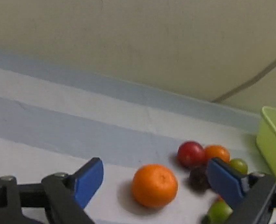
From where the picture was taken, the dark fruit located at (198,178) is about 0.229 m away.
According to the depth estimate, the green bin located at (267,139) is 0.317 m from the camera.
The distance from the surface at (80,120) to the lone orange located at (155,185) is 0.121 m.
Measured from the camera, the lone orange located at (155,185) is 0.188 m away.
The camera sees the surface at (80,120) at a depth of 0.266 m.
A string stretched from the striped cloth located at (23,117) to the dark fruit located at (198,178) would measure 0.192 m.
